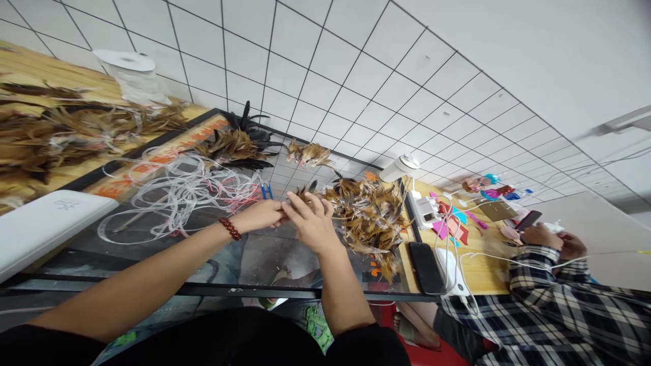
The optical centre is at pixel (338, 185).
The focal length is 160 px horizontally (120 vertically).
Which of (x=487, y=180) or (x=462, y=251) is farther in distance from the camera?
(x=487, y=180)

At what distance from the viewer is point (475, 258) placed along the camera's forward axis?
0.610 meters

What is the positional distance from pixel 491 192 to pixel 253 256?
1.367 metres

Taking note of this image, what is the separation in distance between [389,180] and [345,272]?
48.6cm

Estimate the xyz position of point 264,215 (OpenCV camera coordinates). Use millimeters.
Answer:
(-129, 70, 279)

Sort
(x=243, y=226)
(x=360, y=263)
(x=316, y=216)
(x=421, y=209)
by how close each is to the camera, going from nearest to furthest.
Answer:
(x=243, y=226), (x=316, y=216), (x=360, y=263), (x=421, y=209)

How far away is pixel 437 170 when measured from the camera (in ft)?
2.635

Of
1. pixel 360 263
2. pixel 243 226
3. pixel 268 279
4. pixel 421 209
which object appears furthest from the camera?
pixel 268 279

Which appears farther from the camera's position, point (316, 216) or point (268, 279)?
point (268, 279)

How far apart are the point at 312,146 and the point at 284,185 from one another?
0.491 m

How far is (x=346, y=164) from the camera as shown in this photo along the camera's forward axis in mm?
746

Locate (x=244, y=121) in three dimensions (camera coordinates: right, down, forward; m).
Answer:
(-0.235, -0.208, 0.398)

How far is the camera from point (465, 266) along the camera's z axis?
58.6cm

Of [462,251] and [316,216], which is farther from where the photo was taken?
[462,251]

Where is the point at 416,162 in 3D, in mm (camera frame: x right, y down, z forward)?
(293, -109, 607)

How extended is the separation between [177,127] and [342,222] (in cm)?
52.8

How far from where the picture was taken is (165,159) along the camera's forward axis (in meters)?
0.359

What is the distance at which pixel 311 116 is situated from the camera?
54.1cm

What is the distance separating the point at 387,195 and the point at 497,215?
926 millimetres

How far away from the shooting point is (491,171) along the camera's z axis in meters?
0.792

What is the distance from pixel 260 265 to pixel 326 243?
0.887 m

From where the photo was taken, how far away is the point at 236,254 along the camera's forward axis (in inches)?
19.27

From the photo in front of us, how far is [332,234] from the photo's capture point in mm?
317
